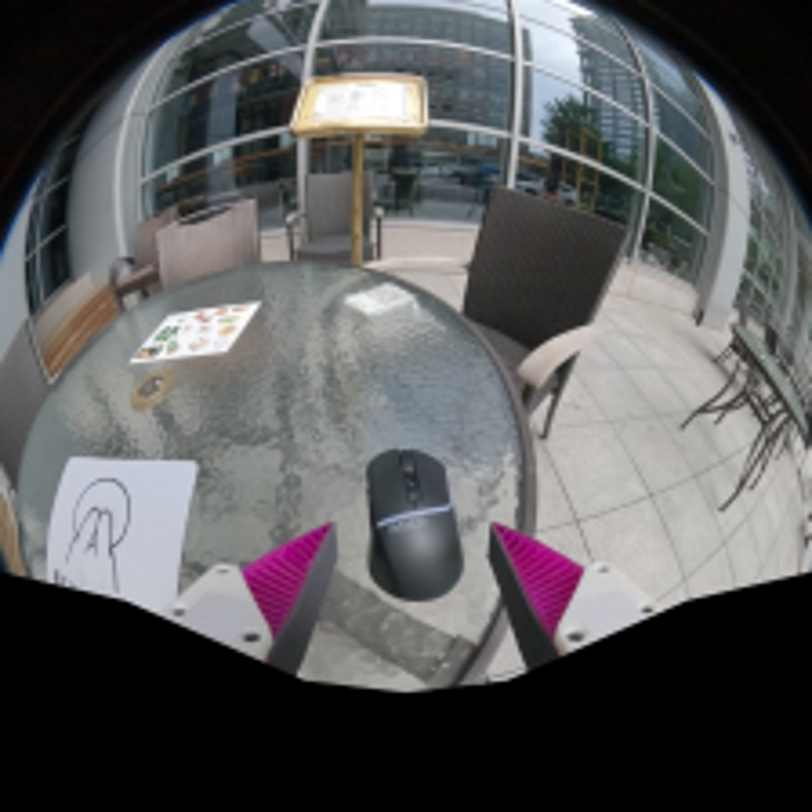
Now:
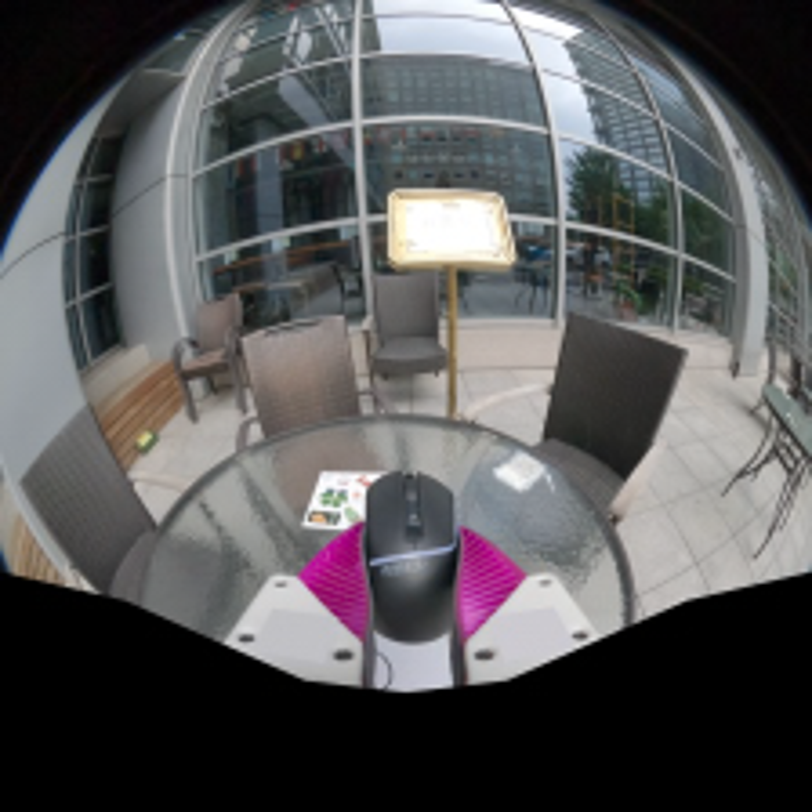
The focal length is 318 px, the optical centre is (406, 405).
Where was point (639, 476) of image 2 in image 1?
[563, 343]
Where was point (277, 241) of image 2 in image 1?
[218, 153]
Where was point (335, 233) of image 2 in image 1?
[276, 140]
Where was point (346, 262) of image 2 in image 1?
[283, 167]
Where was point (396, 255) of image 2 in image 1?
[300, 125]
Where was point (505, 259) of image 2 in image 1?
[417, 124]
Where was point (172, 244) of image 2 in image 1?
[120, 172]
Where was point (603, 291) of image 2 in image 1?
hidden
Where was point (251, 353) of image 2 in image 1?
[163, 244]
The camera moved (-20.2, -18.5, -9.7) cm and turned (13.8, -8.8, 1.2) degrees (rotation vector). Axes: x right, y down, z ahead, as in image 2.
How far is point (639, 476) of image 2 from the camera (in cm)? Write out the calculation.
Same point in image 1: (563, 343)
Lens distortion: too large to triangulate
Depth by eye ≈ 65.1 cm
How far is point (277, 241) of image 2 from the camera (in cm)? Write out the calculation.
Same point in image 1: (218, 153)
Lens distortion: too large to triangulate
Depth by eye ≈ 255.7 cm
